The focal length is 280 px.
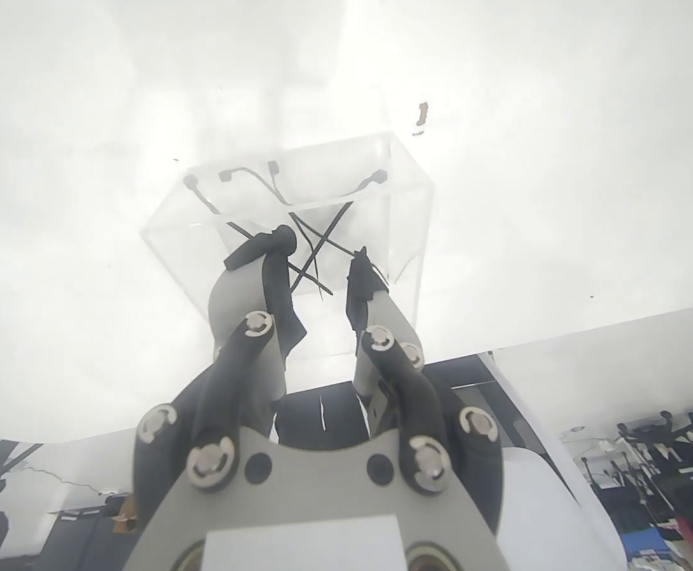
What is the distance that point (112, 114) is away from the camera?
0.095 m

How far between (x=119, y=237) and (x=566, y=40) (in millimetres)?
203

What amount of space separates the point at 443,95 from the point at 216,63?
0.083 metres

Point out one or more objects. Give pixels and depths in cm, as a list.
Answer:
- white paper label [302, 559]: 4.9 cm

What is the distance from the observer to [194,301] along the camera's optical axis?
0.169 meters

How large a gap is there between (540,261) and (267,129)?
0.173 meters

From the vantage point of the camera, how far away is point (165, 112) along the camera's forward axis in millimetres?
97

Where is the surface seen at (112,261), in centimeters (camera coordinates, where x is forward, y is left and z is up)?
(14.3, 12.8, 1.3)

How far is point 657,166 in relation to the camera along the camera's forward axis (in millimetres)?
143

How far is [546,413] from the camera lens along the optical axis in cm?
255.4

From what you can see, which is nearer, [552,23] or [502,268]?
[552,23]

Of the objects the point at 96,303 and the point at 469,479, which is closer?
the point at 469,479

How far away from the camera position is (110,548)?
2829mm

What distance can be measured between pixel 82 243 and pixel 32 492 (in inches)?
171.44

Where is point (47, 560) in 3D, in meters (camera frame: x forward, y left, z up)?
(2.802, 3.057, -2.794)

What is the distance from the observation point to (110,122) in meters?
0.096

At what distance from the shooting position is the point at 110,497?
119.59 inches
